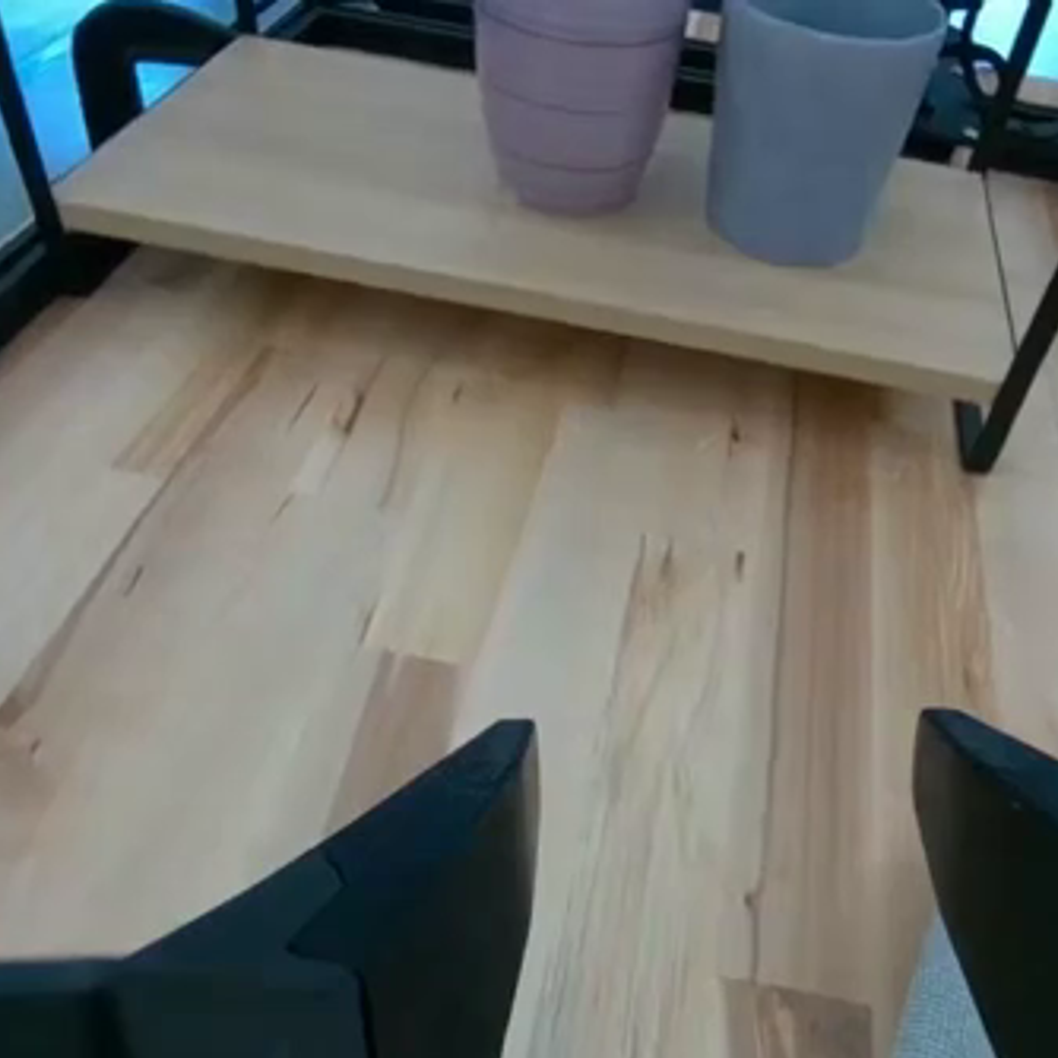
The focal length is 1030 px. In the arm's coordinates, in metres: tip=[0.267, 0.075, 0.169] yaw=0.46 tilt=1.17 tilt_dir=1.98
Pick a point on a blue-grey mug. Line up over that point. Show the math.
Blue-grey mug: at (825, 118)
Spot straight below the gripper: below the image
Offset right in the image ≈ 0.069 m
Offset up in the image ≈ 0.340 m
Image right, in the arm's axes = (cos(yaw), sin(yaw)) = (cos(0.46), sin(0.46)) = (0.896, 0.444)
Image up, in the arm's axes = (-sin(yaw), cos(yaw)) = (-0.444, 0.896)
Move = offset right × image right + offset up × image up = 0.069 × (0.896, 0.444) + 0.340 × (-0.444, 0.896) = (-0.089, 0.335) m
New position = tip + move = (0.267, 0.075) + (-0.089, 0.335) = (0.178, 0.410) m
Length of the move = √((-0.089)² + 0.335²) = 0.347 m
Already lined up (within 0.02 m)? 0.347 ≥ 0.02, so no
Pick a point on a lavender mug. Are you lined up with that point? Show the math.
Lavender mug: at (578, 77)
Spot straight below the gripper: below the image
Offset right in the image ≈ -0.026 m
Offset up in the image ≈ 0.357 m
Image right, in the arm's axes = (cos(yaw), sin(yaw)) = (cos(0.46), sin(0.46)) = (0.896, 0.444)
Image up, in the arm's axes = (-sin(yaw), cos(yaw)) = (-0.444, 0.896)
Move = offset right × image right + offset up × image up = -0.026 × (0.896, 0.444) + 0.357 × (-0.444, 0.896) = (-0.182, 0.308) m
New position = tip + move = (0.267, 0.075) + (-0.182, 0.308) = (0.085, 0.383) m
Length of the move = √((-0.182)² + 0.308²) = 0.358 m
Lined up (within 0.02 m)? 0.358 ≥ 0.02, so no
